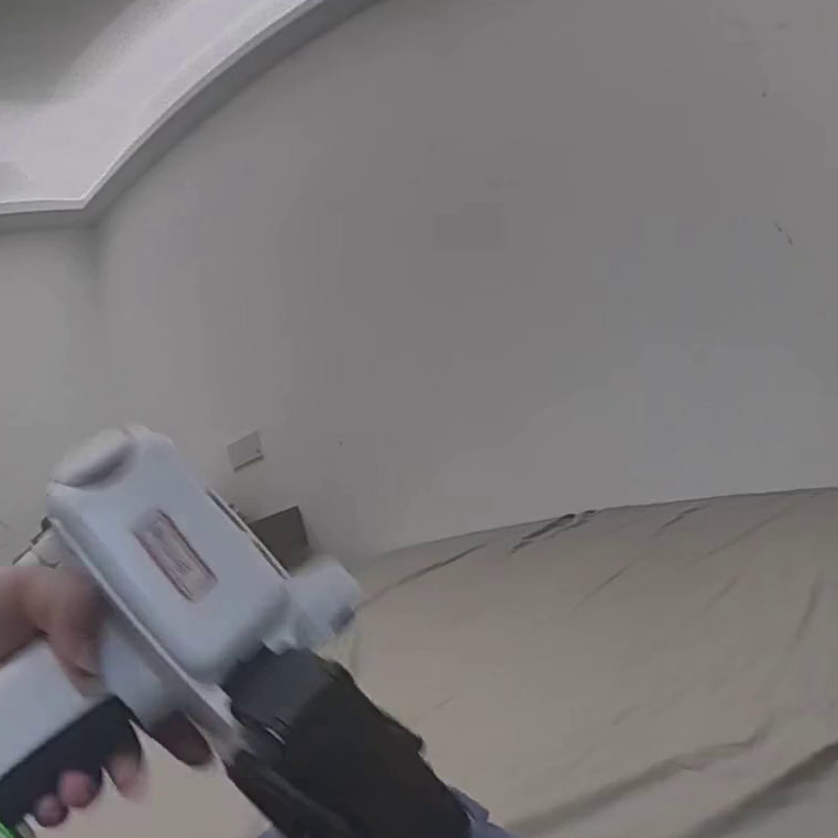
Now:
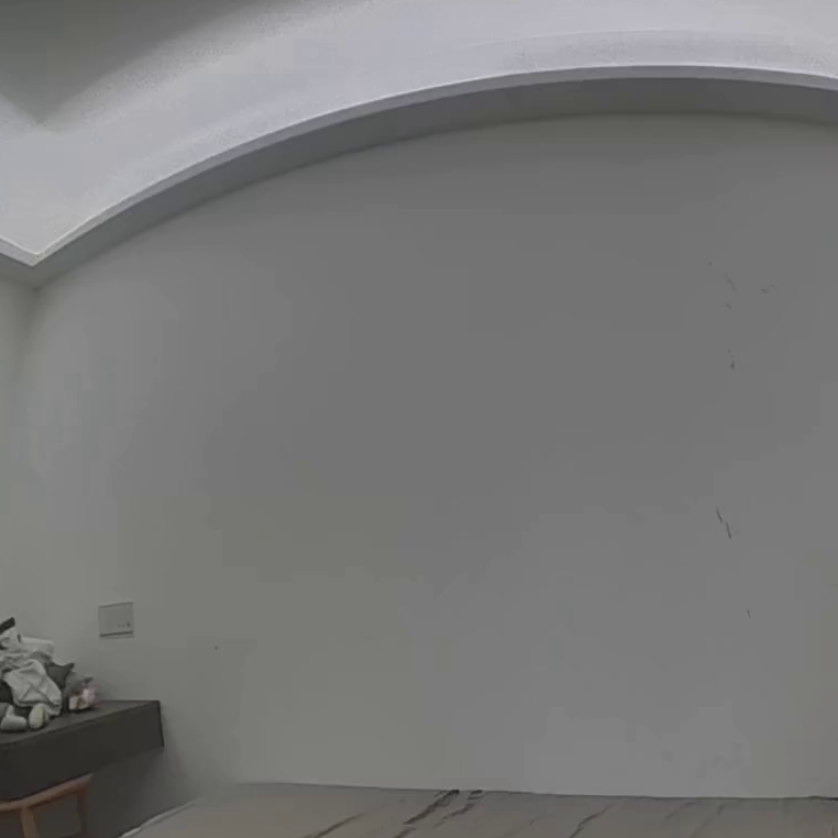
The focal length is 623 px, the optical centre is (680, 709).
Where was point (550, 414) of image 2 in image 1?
[601, 168]
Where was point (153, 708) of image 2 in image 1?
[293, 513]
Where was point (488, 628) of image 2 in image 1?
[580, 362]
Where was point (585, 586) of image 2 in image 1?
[662, 308]
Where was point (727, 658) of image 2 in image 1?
[807, 353]
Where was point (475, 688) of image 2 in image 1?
[577, 418]
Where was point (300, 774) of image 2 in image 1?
[433, 532]
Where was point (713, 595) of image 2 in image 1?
[784, 297]
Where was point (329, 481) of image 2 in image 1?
[413, 274]
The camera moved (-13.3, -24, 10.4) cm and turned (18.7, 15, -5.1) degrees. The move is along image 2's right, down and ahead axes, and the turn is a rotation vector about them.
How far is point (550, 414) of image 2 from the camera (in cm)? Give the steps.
In image 1: (601, 168)
Lens distortion: too large to triangulate
Depth by eye ≈ 133.6 cm
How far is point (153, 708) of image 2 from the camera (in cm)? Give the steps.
In image 1: (293, 513)
Lens distortion: too large to triangulate
Depth by eye ≈ 139.4 cm
